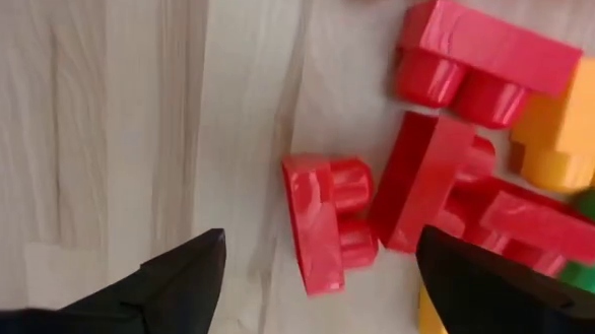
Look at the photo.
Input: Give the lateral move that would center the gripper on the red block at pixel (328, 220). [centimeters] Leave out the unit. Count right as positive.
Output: 0.6
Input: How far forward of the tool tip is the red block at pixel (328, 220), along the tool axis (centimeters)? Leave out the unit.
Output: 3.8
